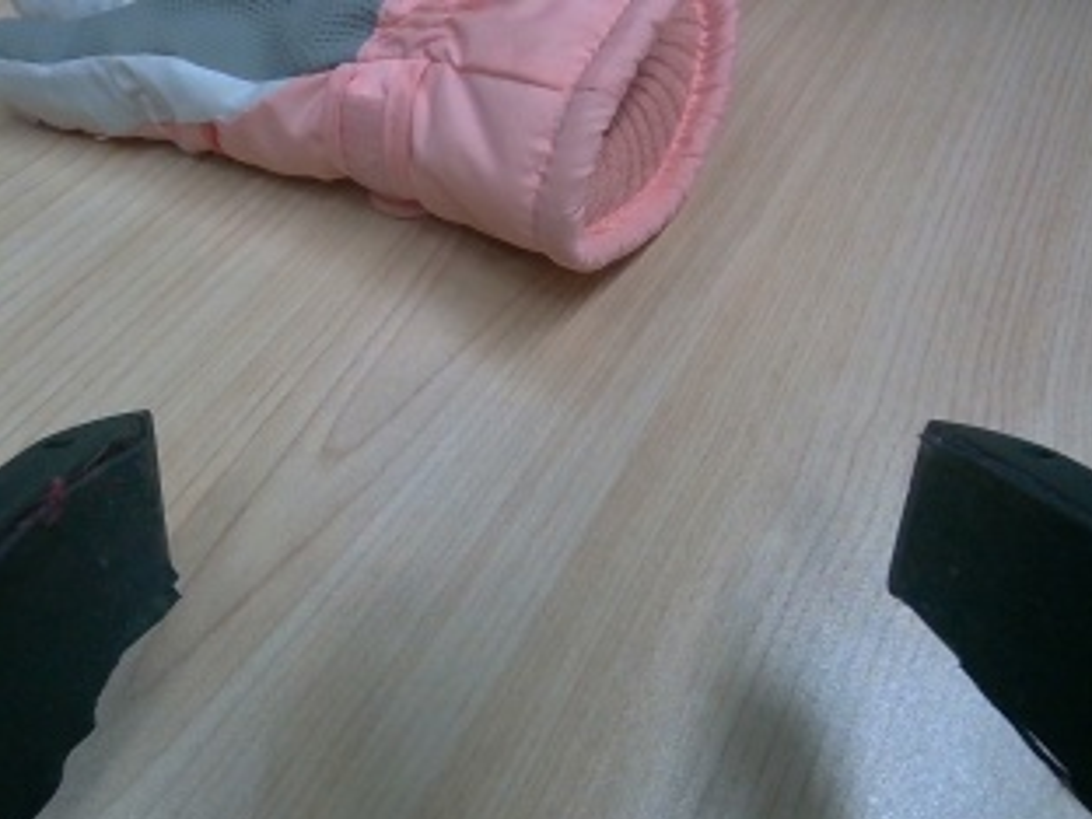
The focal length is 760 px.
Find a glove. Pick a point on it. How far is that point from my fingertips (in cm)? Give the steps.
Where the fingertips would meet: pixel (523, 471), depth ≈ 11.4 cm
Glove: pixel (516, 113), depth ≈ 13.8 cm
Forward = object depth - fingertip depth = 13.8 - 11.4 = 2.4 cm
Right of the fingertips ≈ 0.1 cm
Down from the fingertips ≈ -6.3 cm
Straight-line distance = √(forward² + right² + down²) = √(2.4² + 0.1² + (-6.3)²) = 6.7 cm
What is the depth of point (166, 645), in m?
0.119
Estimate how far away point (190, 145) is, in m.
0.191
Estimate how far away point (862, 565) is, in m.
0.120
